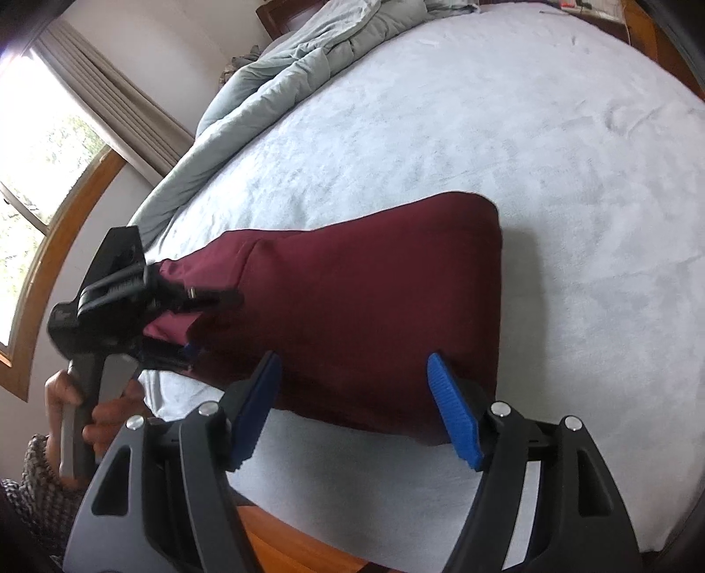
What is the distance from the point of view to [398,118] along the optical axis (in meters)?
0.382

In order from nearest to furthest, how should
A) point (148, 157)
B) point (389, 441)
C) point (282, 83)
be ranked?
point (389, 441) < point (282, 83) < point (148, 157)

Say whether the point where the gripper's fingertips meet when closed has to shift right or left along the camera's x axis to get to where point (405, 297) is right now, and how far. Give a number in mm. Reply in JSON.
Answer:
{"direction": "right", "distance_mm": 29}

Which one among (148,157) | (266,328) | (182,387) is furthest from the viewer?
(148,157)

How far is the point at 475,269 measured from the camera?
146mm

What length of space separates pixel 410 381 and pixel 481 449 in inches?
2.85

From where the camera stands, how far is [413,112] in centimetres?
36.9

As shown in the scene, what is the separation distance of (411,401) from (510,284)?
10.6 centimetres

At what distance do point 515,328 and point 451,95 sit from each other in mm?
406

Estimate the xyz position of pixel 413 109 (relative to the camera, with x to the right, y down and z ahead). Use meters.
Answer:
(0.101, -0.309, 0.376)

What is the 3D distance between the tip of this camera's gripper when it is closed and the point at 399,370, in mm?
26

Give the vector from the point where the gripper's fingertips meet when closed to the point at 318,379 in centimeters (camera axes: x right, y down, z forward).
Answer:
(-2.4, 1.8, 3.2)

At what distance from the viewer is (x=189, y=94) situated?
118.5cm

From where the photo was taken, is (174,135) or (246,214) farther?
(174,135)

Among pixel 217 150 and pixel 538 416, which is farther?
pixel 217 150

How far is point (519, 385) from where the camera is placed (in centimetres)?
13.5

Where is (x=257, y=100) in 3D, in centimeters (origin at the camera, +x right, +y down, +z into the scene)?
(-31.1, -60.8, 66.6)

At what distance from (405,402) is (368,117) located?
1.643 ft

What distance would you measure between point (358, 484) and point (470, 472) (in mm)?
79

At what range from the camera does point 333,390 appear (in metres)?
0.157

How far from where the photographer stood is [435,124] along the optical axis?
1.037ft

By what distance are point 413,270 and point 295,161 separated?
16.59 inches

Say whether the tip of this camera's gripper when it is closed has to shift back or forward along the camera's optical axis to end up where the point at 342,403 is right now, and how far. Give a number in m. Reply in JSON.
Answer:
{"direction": "forward", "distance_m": 0.028}

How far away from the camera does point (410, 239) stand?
0.167m

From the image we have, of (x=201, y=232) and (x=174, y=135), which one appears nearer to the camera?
(x=201, y=232)

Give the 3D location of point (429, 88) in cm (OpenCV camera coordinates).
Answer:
(14.3, -38.7, 39.7)

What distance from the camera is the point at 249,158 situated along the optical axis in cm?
63.0
